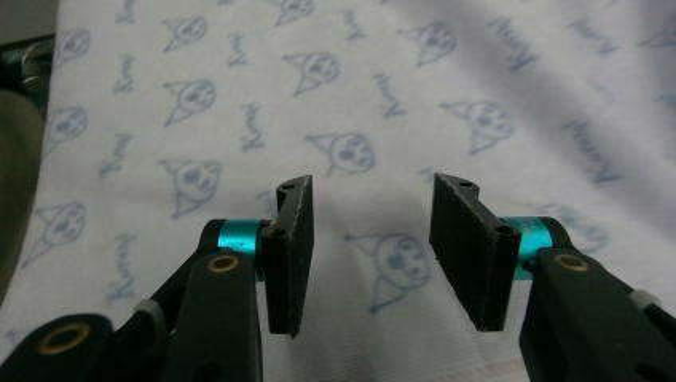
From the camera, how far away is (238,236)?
81mm

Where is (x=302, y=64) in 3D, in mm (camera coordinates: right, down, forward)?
(-20, -70, 192)

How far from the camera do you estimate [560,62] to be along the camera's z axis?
174mm

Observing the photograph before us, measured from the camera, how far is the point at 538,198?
0.516 ft

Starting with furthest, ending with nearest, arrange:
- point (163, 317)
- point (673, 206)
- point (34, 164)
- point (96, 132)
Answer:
point (34, 164)
point (96, 132)
point (673, 206)
point (163, 317)

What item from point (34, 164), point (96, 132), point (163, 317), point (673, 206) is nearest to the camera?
point (163, 317)

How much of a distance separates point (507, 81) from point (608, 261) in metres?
0.096

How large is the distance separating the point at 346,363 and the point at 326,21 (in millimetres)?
178

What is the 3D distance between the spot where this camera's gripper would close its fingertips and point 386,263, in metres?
0.048

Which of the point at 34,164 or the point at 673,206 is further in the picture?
the point at 34,164

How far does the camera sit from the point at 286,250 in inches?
2.90

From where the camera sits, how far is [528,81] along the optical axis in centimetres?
17.4

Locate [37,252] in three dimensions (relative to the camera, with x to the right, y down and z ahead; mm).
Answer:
(-137, 28, 157)

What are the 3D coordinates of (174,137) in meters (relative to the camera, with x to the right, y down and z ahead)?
(-0.084, -0.027, 0.178)

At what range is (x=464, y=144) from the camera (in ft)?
0.554

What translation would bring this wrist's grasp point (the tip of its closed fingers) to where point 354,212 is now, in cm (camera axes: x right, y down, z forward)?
(-0.1, 0.3, 4.6)

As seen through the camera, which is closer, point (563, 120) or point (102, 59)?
point (563, 120)

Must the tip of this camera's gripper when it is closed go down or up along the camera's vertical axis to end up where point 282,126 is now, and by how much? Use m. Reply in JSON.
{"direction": "up", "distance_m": 0.040}

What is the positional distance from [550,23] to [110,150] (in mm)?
240

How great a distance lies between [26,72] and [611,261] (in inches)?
49.86

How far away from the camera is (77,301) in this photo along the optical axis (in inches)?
5.79

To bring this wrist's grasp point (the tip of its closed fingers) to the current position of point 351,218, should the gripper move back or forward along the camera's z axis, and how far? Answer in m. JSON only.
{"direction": "forward", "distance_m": 0.046}

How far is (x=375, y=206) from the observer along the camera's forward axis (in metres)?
0.160

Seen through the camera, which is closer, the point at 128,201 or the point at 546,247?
the point at 546,247

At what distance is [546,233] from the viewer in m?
0.079

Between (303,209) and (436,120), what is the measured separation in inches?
4.29

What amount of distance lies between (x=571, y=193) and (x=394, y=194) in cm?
8.0
